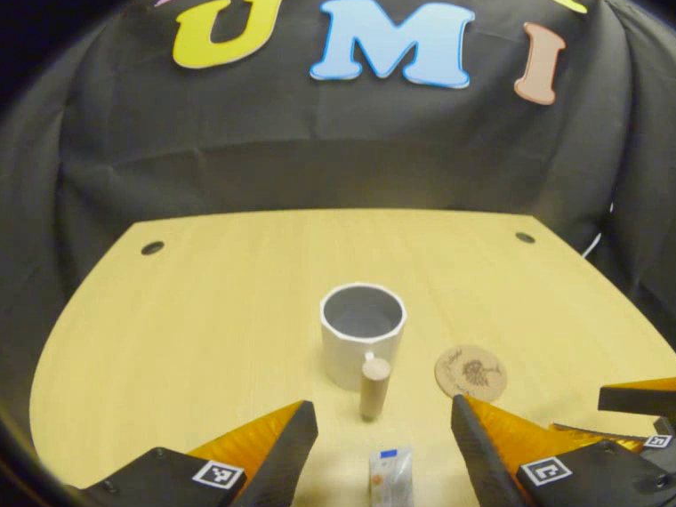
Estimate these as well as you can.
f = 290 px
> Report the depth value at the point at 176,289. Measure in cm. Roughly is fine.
40
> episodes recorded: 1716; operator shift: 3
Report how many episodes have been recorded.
1716 episodes
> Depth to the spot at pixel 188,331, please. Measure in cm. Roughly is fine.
33
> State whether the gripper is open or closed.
The gripper is open.
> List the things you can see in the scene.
Mug, round coaster, small packet, table, dark cloth backdrop, coloured letters, gripper fingers
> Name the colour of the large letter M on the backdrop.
Light blue
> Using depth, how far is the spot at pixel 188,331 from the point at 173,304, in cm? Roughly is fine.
7
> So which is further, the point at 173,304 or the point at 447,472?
point at 173,304
